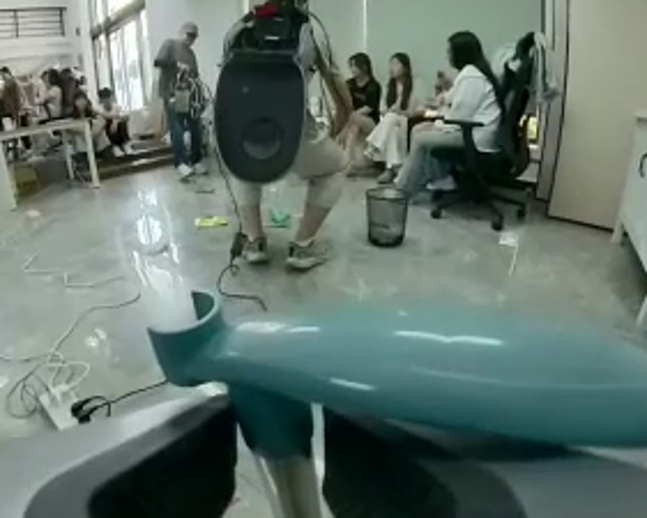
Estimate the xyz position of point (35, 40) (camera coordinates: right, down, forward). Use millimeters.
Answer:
(-4546, -3479, 3758)

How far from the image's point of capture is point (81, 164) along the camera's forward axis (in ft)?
12.086

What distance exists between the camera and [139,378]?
998 mm

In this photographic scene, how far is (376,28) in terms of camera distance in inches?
127.24

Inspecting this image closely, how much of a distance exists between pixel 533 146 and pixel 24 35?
716.3cm

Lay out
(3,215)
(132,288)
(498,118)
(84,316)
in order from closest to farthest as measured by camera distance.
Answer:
1. (84,316)
2. (132,288)
3. (498,118)
4. (3,215)

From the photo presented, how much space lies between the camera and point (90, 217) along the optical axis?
242.7 cm

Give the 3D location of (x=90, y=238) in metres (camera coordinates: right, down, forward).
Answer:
(-1.559, -0.115, 2.021)

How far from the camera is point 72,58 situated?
13.759 ft

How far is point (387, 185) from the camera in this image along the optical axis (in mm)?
3216

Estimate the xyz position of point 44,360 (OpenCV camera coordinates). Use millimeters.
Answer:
(-984, 394, 1002)

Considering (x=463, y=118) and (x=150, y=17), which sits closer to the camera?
(x=463, y=118)

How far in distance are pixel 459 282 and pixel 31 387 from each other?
174.3cm

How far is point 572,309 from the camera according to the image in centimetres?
135.1

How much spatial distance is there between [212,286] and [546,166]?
8.941 ft

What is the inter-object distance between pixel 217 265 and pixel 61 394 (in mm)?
999

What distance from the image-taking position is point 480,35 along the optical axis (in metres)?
2.752

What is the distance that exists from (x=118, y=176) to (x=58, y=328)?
3.325m

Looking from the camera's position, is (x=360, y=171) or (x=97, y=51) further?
(x=97, y=51)

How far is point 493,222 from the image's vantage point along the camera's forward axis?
215.1 centimetres

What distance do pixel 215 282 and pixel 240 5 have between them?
13.354 ft

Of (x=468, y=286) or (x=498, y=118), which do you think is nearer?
(x=468, y=286)

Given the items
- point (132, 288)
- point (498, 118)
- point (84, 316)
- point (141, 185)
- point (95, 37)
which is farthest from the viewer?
point (95, 37)
